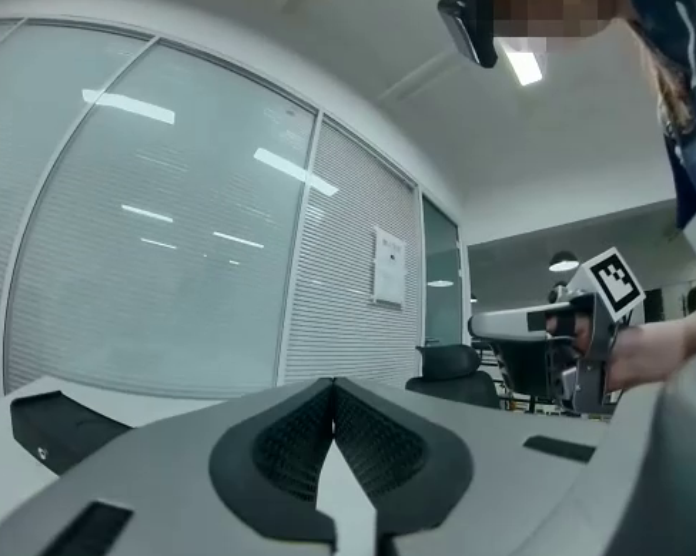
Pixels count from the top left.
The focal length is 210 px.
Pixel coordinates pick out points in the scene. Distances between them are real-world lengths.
Query: What distance separates pixel (303, 84) from pixel (277, 334)? Reply in plain English.
Result: The actual distance between pixel (303, 84) and pixel (277, 334) is close to 1541 millimetres.
Query: How far is pixel (181, 237) from me, looking through this camera? Reply in plain English.
Result: In camera coordinates, pixel (181, 237) has a depth of 641 millimetres.
Query: Which has the larger distance to the camera, pixel (497, 157) or pixel (247, 344)? Reply in plain English.
Result: Comparing pixel (247, 344) and pixel (497, 157), the more distant object is pixel (497, 157).
